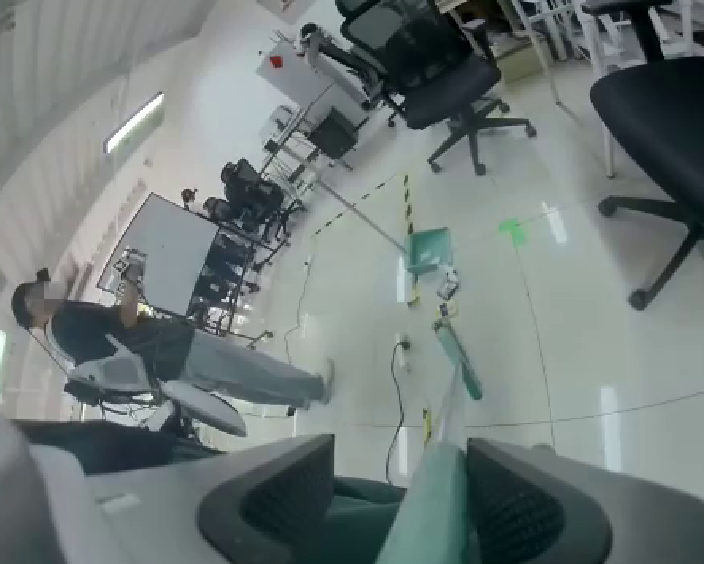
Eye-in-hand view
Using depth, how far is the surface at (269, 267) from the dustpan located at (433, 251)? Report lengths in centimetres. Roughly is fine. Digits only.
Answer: 284
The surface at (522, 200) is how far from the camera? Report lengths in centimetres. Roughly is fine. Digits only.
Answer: 93
